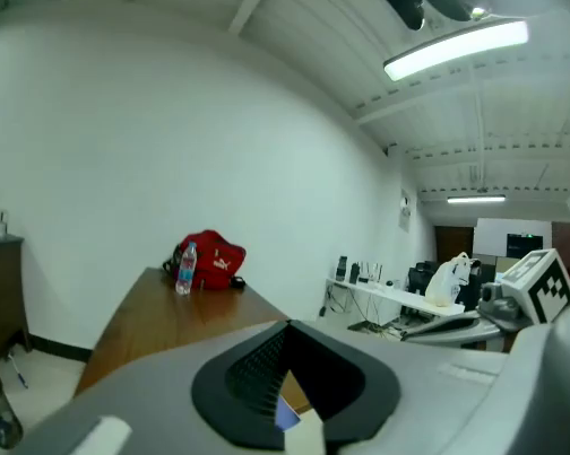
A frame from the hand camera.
How far back from the lens is point (157,253)? In meters, please.
0.8 metres.
From this vantage point, how far off is point (433,175)? In meters, please.
2.7 metres.
Does the gap between the lens and point (328,289) exceed 0.6 metres?
Yes.
How far is point (156,176) from me, looking through this camera? In meters, please.
0.8 metres.
Is point (407,219) or point (415,298) the nearer one?
Point (415,298).
Depth estimate for point (357,133), please. In meters, please.
1.9 metres.
Between point (415,298) and point (156,176), what's the distance? In meters, please.
2.1 metres.
